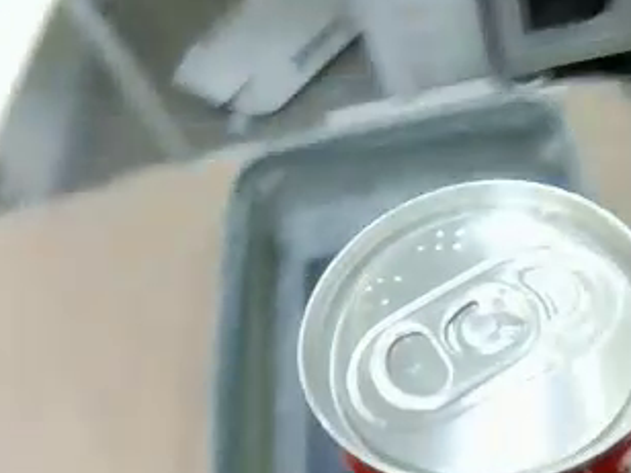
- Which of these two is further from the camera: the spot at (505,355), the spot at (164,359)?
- The spot at (164,359).
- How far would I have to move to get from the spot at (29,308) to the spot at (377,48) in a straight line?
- ~125.2 centimetres.
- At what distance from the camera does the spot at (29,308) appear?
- ~61.1 centimetres.
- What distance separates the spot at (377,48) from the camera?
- ~169.0 centimetres.
